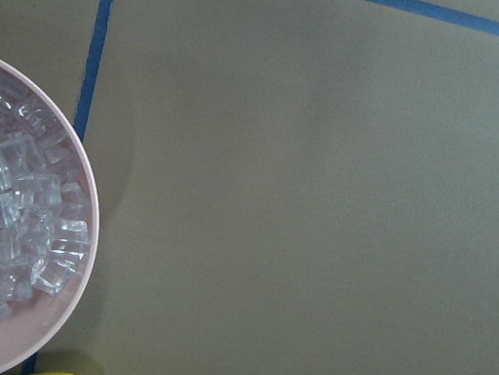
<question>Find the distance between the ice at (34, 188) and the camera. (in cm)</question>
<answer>29.3 centimeters</answer>
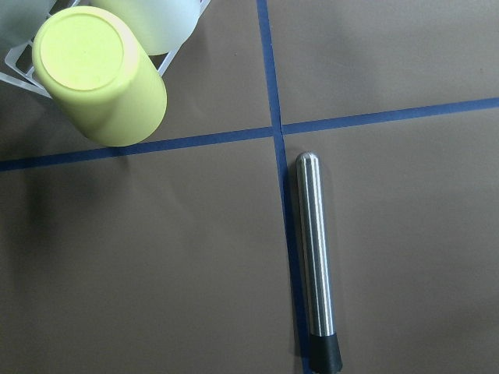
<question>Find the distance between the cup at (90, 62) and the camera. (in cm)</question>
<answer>19.8 centimeters</answer>
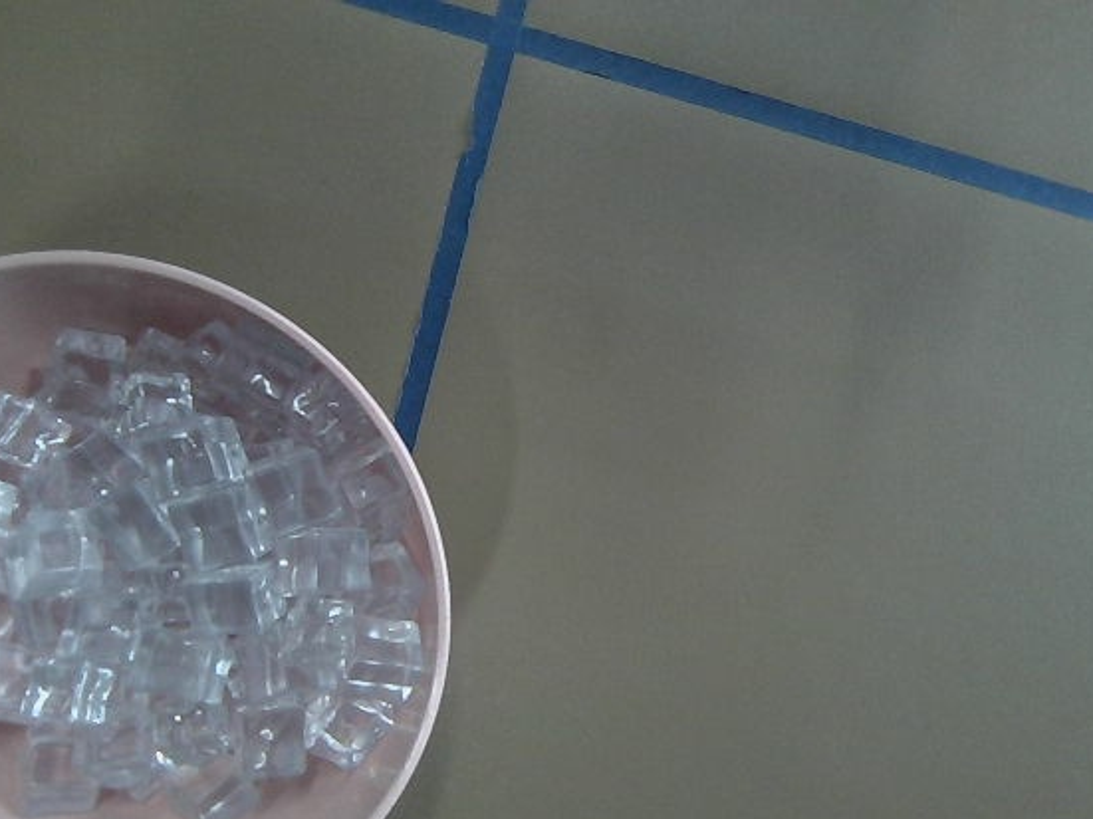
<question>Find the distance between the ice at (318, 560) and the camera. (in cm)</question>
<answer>29.6 centimeters</answer>
